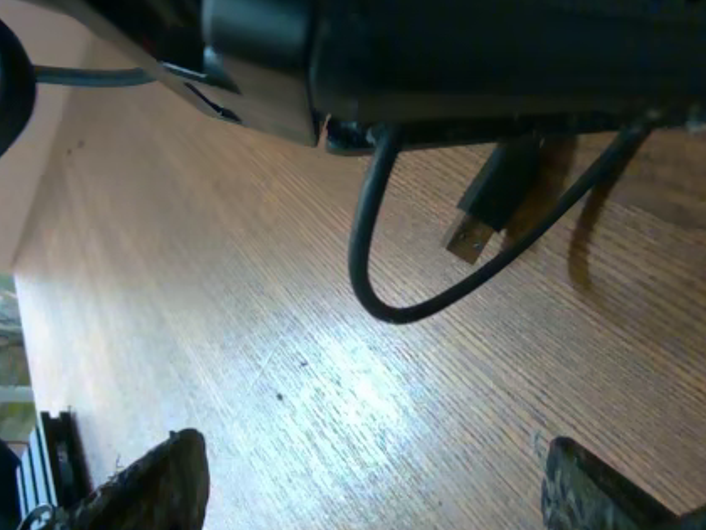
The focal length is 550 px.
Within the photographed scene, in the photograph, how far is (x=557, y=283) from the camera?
0.15m

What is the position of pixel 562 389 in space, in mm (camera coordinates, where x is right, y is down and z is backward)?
(57, 34, -145)

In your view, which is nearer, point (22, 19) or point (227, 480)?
point (227, 480)

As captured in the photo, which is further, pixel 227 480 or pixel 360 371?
pixel 227 480

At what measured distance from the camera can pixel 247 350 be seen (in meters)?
0.26

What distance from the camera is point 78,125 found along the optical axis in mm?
581

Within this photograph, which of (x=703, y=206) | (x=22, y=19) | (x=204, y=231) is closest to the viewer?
(x=703, y=206)

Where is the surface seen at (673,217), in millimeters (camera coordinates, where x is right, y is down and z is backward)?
(80, -12, -131)

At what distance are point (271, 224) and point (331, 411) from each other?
10.0 cm

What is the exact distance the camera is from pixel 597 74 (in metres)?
0.06

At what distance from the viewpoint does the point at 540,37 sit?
5.7 cm

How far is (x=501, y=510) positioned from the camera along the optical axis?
151mm

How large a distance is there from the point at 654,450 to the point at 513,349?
0.04 meters

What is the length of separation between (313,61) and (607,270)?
0.385ft

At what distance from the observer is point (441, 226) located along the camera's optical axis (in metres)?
0.19

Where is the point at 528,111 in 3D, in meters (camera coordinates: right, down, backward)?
(0.022, -0.019, -0.067)

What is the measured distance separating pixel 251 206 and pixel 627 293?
19.6 cm

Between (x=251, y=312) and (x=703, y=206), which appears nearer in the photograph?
(x=703, y=206)

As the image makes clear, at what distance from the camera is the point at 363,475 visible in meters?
0.19

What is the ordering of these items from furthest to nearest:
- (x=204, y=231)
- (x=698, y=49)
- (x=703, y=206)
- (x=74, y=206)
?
1. (x=74, y=206)
2. (x=204, y=231)
3. (x=703, y=206)
4. (x=698, y=49)

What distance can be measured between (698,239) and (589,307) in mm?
31

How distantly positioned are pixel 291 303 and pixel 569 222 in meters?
0.13

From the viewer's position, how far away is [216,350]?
0.28 m
